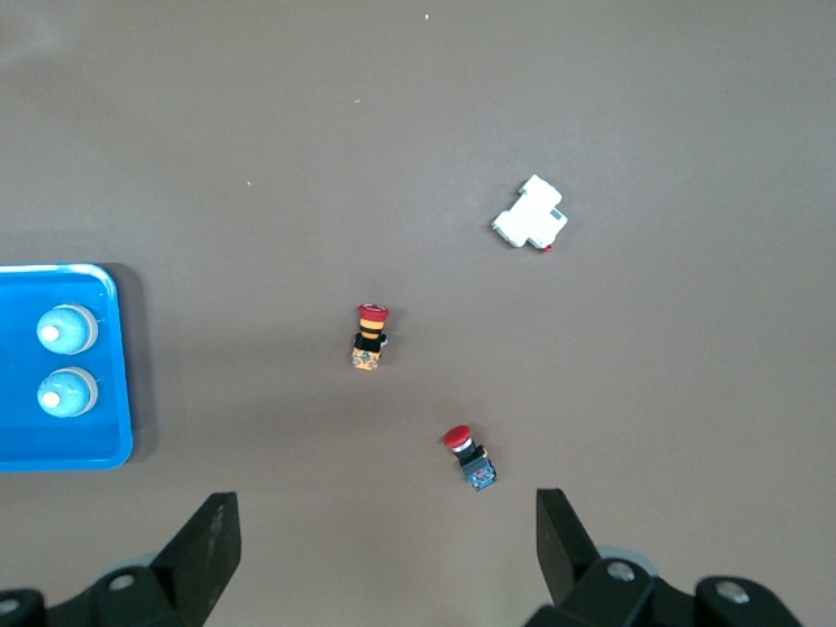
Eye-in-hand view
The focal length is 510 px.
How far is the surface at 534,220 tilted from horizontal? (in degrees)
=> 2 deg
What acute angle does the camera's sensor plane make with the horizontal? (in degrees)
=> 7 deg
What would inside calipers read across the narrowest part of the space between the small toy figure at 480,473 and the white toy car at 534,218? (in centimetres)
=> 23.2 centimetres
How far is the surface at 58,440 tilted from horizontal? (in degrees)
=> 9 deg
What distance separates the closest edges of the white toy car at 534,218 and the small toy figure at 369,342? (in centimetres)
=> 16.0 centimetres
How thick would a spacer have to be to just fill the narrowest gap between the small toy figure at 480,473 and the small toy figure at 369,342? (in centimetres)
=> 12.6 centimetres
